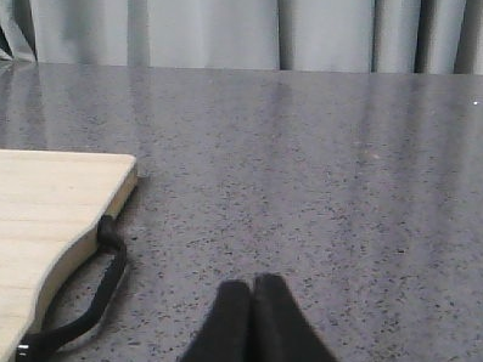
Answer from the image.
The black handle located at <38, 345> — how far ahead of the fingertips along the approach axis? Around 93 millimetres forward.
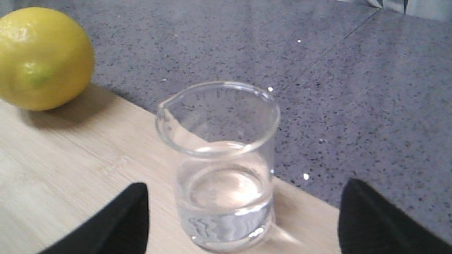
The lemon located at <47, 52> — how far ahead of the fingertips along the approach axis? Around 117 millimetres forward.
